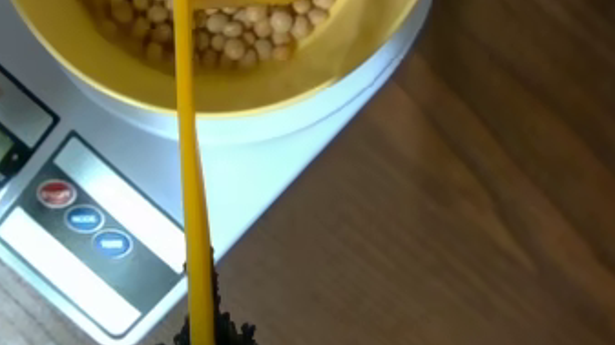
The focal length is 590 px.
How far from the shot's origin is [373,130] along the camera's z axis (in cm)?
24.4

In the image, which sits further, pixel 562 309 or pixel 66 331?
pixel 562 309

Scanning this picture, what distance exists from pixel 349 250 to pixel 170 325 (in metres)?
0.08

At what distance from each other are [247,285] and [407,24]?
0.12 metres

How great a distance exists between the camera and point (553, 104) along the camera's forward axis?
25.2cm

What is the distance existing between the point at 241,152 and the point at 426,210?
0.08 m

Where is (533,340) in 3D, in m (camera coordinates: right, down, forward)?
(0.091, 0.069, 0.264)

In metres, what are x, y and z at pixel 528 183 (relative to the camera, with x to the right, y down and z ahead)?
(0.085, 0.004, 0.255)

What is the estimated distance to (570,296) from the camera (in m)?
0.26

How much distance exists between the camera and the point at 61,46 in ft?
0.49

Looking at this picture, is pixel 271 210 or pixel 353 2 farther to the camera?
pixel 271 210

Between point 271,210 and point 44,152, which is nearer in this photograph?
point 44,152

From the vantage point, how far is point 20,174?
0.21 m

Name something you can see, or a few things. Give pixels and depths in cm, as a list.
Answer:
- bowl (44, 30): 14.7 cm

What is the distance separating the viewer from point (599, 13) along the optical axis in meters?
0.25

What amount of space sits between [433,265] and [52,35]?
175 mm

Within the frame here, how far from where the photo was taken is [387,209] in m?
0.25

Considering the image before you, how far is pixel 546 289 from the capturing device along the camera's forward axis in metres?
0.26
